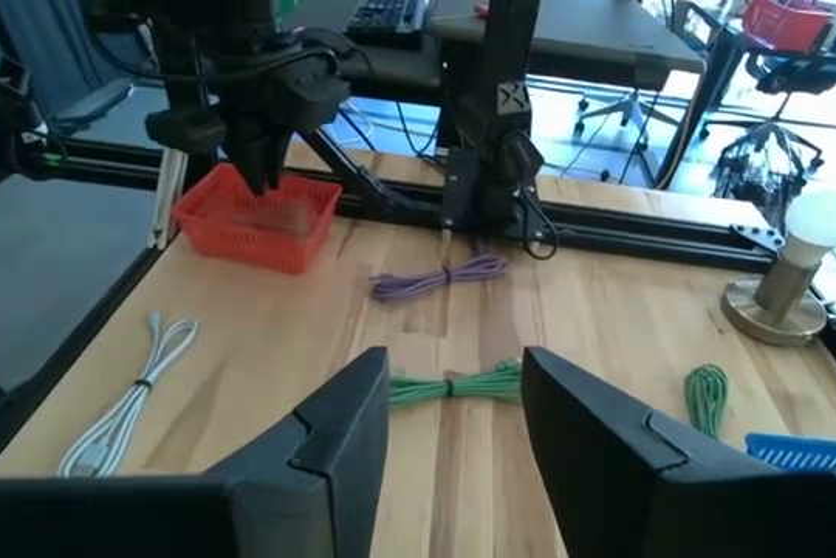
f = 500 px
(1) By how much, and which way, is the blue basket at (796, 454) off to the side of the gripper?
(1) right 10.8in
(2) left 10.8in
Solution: (1)
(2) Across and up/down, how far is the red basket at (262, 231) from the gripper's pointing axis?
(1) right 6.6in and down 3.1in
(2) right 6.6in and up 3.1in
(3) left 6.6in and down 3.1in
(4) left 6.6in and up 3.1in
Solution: (3)
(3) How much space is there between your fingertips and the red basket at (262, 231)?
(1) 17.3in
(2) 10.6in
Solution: (1)
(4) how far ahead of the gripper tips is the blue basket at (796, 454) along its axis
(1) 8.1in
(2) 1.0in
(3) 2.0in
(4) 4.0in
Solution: (1)
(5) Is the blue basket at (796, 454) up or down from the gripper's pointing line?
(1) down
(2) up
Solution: (1)
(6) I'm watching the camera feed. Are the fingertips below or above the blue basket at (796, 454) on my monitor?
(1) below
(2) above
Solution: (2)
